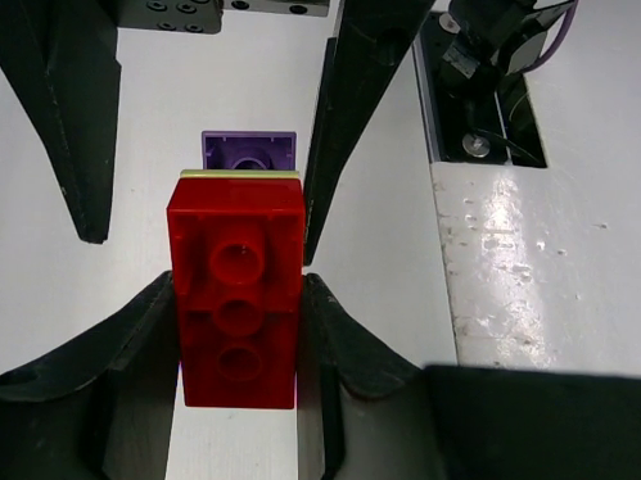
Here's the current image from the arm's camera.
In a nearest-first ordering of the red lego at (235, 227) and the purple brick at (226, 149) by distance from the camera, would placing the purple brick at (226, 149) first be correct or wrong?
wrong
If two balls were rolled at equal speed straight from the camera, one to the red lego at (235, 227) and one to the purple brick at (226, 149), which object would be hit first, the red lego at (235, 227) or the purple brick at (226, 149)?
the red lego
